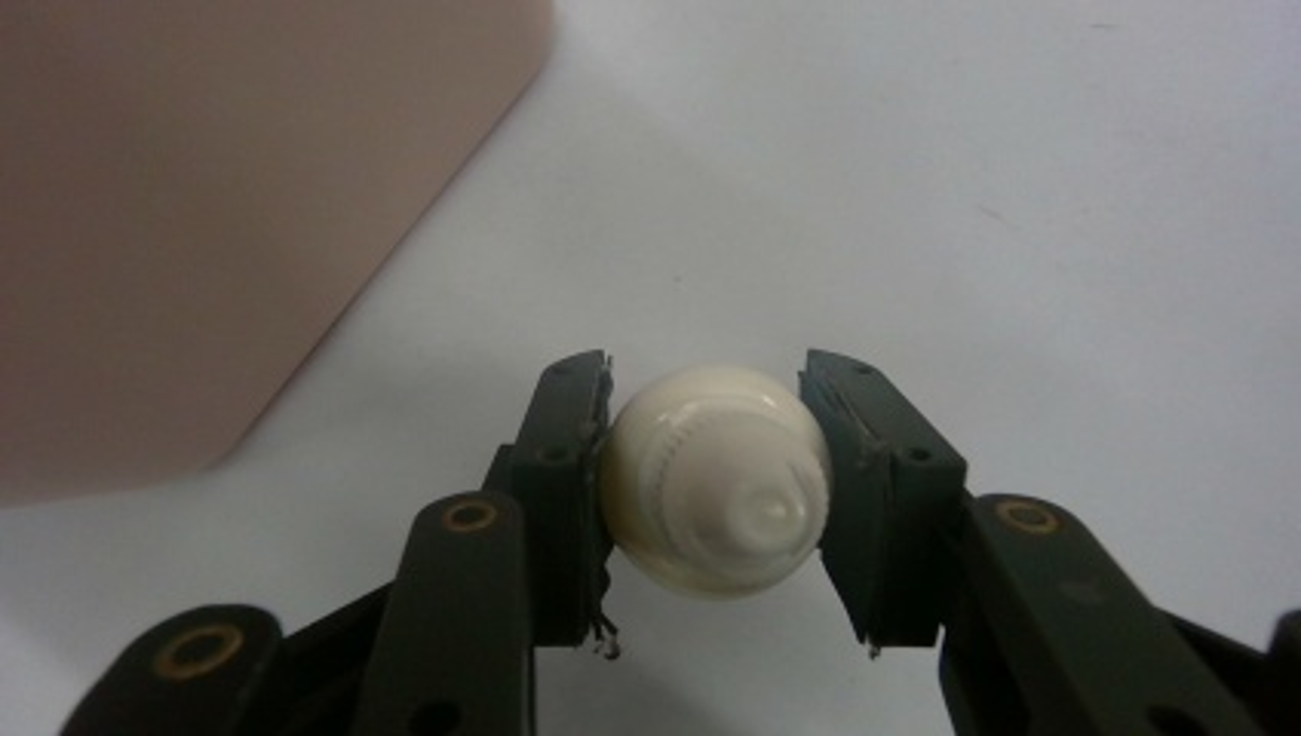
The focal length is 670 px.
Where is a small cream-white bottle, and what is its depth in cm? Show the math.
Position in the image: (716, 476)
Edge pixels: (716, 366), (716, 599)
Span in pixels = 599 − 366 = 233 px
Actual span ≈ 2.9 cm
Depth = focal length × actual span ÷ span in pixels = 670 × 2.9 ÷ 233 = 8.3 cm
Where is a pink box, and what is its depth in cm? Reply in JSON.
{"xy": [216, 197], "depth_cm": 9.4}
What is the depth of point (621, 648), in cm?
14.9
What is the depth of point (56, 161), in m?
0.071
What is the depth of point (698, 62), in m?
0.159
